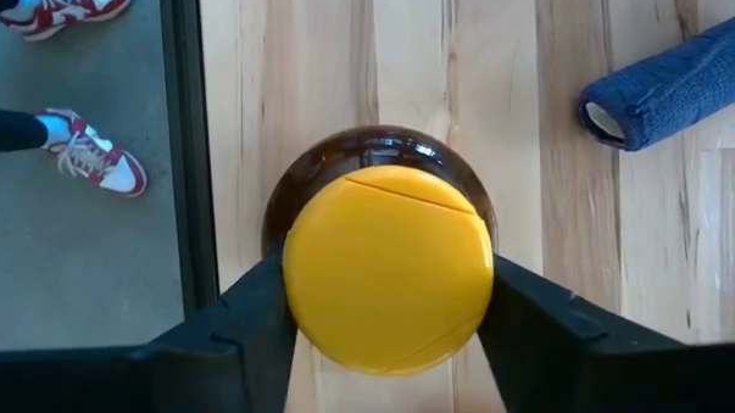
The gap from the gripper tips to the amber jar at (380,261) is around 1.0 in.
